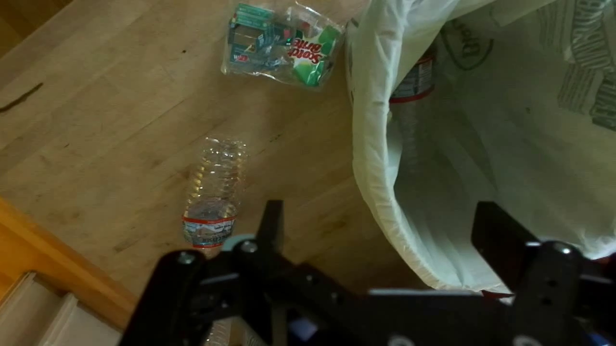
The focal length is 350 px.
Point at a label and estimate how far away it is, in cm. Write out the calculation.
Position in the image: (206, 232)
Endpoints: (183, 232), (231, 232)
Size in pixels = 231 - 183 = 48 px
True size ~ 6.6 cm
Depth = focal length * true size / size in pixels = 350 * 6.6 / 48 = 48.1 cm
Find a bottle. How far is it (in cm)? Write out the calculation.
Position in the image: (217, 177)
Endpoints: (188, 192), (239, 202)
Size in pixels = sqrt((239 - 188)**2 + (202 - 192)**2) = 52 px
True size ~ 7.0 cm
Depth = focal length * true size / size in pixels = 350 * 7.0 / 52 = 47.1 cm
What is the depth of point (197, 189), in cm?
47.8
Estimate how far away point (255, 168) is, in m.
0.474
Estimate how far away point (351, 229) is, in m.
0.543
